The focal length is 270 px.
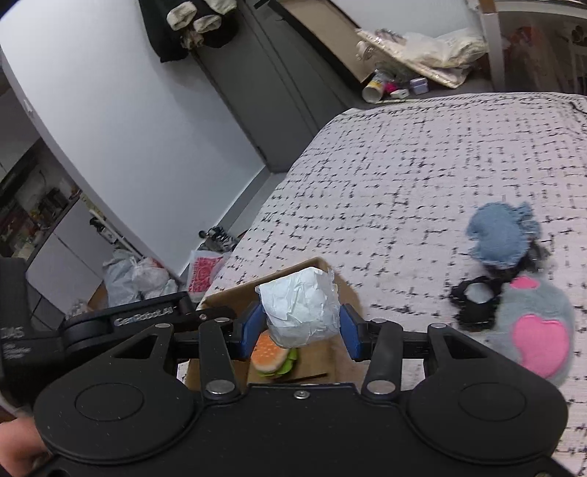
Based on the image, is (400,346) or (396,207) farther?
(396,207)

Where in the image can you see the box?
[331,362]

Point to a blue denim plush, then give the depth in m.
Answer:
(502, 236), 0.174 m

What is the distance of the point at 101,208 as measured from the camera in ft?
3.566

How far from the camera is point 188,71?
1.234 metres

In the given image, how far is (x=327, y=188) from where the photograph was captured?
476 mm

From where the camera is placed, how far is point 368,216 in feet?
1.265

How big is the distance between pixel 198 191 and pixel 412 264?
133.6 cm

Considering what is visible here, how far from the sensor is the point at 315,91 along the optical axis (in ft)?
3.913

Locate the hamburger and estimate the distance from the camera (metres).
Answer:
[273,354], 0.273 metres

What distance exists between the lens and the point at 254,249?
46.5cm

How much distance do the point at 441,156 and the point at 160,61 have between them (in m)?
1.384

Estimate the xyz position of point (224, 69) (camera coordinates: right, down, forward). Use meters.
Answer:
(-0.432, -0.965, 1.271)

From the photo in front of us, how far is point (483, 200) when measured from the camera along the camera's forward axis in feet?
0.961

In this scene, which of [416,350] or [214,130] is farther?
[214,130]

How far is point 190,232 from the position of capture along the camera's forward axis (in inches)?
54.60

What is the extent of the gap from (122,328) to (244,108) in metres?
1.604

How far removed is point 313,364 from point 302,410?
9.57 inches

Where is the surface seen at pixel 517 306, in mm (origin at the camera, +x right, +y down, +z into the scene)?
(149, 44, 142)

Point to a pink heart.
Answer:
(536,330)

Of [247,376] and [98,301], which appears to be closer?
[247,376]
